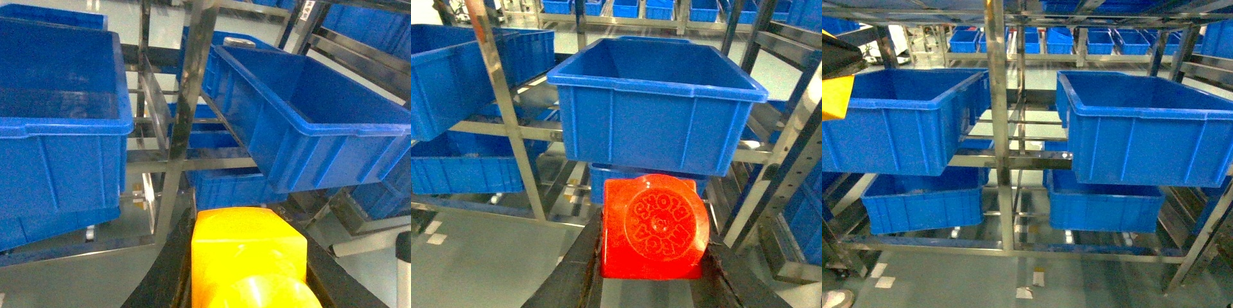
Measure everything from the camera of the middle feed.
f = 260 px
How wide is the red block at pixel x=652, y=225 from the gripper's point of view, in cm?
about 3.1cm

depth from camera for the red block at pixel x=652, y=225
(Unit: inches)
about 3.0in

